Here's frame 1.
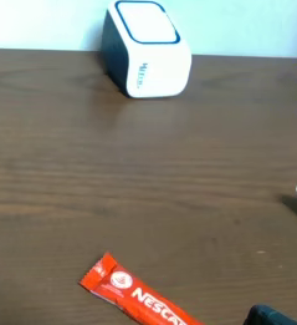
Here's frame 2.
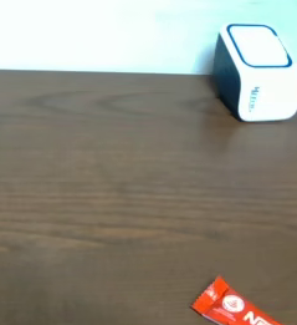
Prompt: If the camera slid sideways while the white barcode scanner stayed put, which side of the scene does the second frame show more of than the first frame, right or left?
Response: left

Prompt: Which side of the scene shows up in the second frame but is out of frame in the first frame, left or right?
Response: left

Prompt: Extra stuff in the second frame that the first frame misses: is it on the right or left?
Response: left

